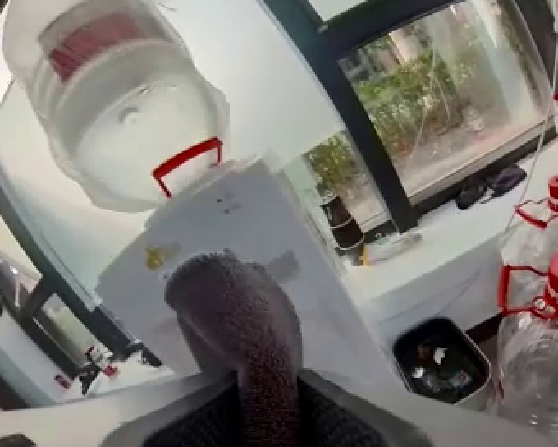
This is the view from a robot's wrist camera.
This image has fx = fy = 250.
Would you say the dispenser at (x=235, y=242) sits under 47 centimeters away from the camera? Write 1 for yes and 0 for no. 1
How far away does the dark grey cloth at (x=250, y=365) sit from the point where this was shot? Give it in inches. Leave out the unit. 3.4
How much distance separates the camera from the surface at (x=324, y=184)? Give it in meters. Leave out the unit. 0.938
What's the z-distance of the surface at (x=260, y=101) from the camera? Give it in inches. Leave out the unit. 32.4
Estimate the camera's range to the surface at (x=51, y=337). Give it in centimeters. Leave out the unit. 152.5
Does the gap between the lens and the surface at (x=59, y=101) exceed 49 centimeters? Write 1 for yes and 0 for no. 0
